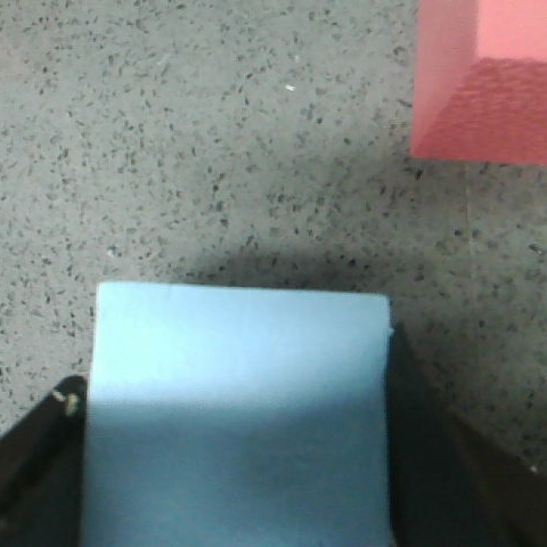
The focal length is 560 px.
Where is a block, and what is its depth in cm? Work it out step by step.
Pixel: (237, 405)
Edges: (88, 414), (384, 414)
Size in the image = 384 - 88 = 296 px
Physical size: about 5.5 cm
Distance from the camera = focal length * physical size / size in the image = 560 * 5.5 / 296 = 10.4 cm
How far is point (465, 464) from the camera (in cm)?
7.7
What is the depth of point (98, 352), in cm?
10.9
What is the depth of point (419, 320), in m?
0.165
